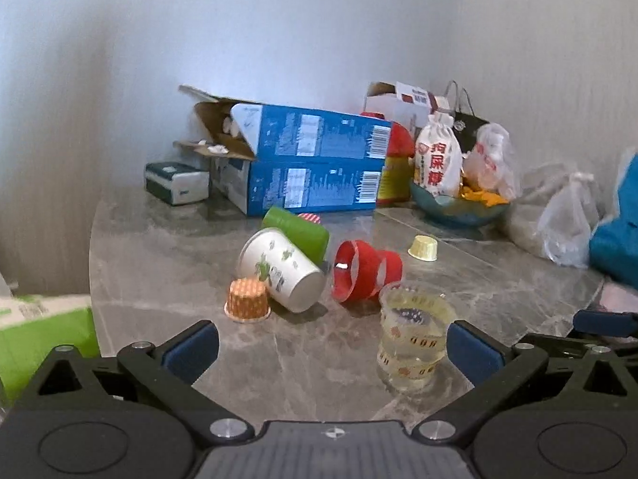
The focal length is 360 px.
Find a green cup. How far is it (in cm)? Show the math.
Position in the image: (297, 225)
Edges: (268, 210), (326, 249)
Size in pixels = √((326 - 268)² + (249 - 210)²) = 70 px
True size ≈ 9.0 cm
Distance = focal length × true size / size in pixels = 360 × 9.0 / 70 = 46.3 cm
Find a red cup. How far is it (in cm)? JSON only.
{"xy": [363, 269], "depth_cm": 37.3}
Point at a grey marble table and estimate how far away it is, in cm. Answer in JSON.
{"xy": [180, 257], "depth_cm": 45.1}
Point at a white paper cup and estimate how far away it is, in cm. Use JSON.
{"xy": [282, 269], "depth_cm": 35.7}
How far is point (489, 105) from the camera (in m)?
1.061
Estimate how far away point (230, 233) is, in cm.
55.0
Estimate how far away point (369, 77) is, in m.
0.978
